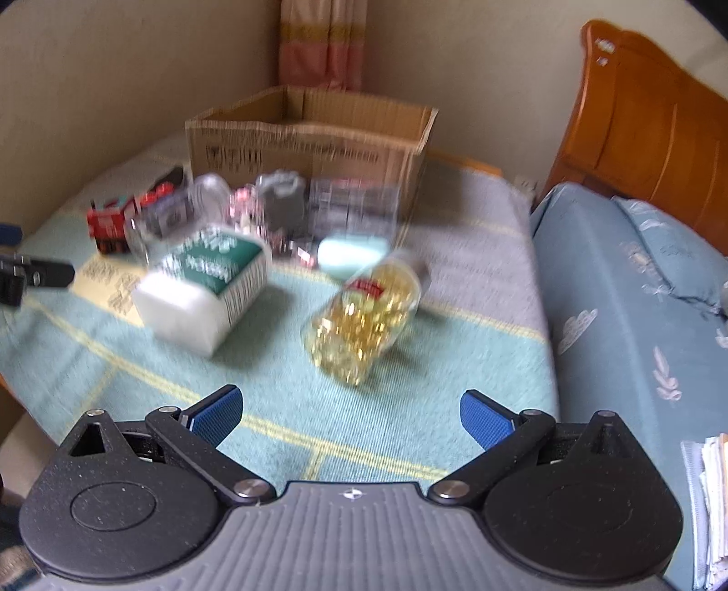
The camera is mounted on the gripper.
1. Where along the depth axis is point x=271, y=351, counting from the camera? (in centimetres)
21.0 centimetres.
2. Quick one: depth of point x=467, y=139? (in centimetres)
105.8 centimetres.
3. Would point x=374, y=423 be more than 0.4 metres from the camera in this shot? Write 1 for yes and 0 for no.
0
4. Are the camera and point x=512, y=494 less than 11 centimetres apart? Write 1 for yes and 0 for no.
1
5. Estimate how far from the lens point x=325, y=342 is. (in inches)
7.5 inches.
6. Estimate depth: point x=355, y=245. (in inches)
10.1 inches.
